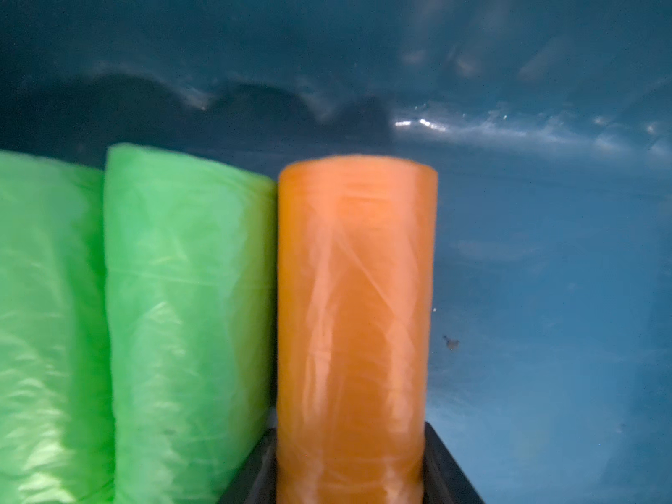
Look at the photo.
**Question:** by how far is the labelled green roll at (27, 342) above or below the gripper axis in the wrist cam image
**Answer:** up 0.045m

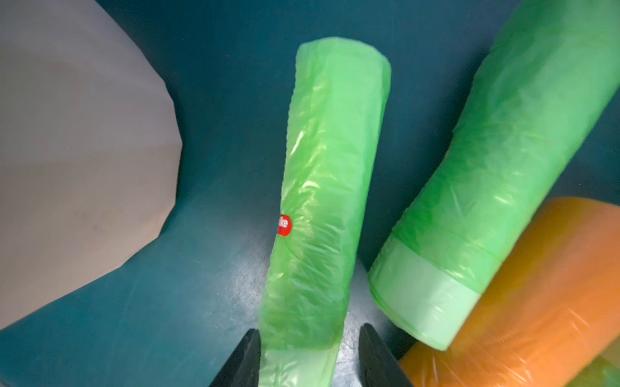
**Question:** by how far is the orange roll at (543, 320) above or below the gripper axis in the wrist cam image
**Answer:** up 0.012m

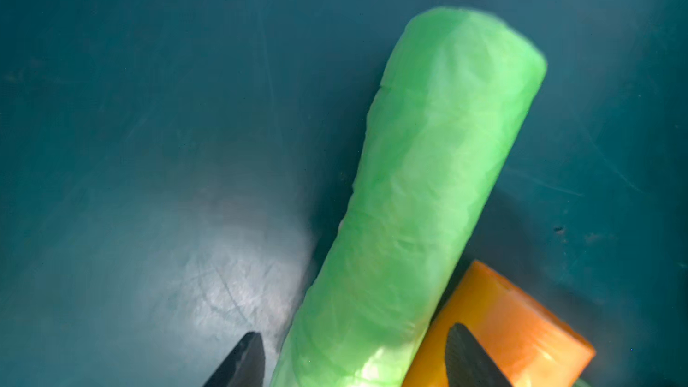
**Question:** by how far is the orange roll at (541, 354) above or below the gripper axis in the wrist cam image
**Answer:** down 0.011m

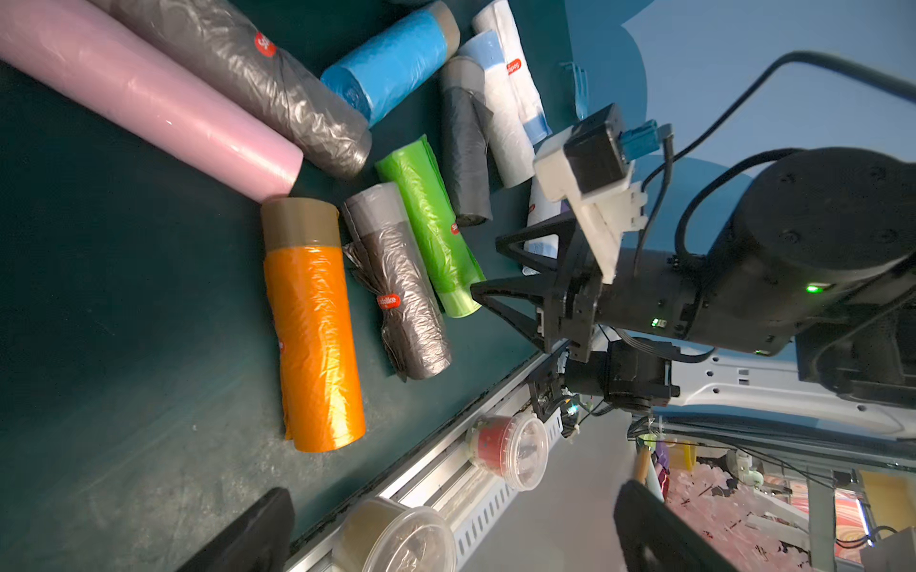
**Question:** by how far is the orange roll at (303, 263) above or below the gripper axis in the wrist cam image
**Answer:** up 0.022m

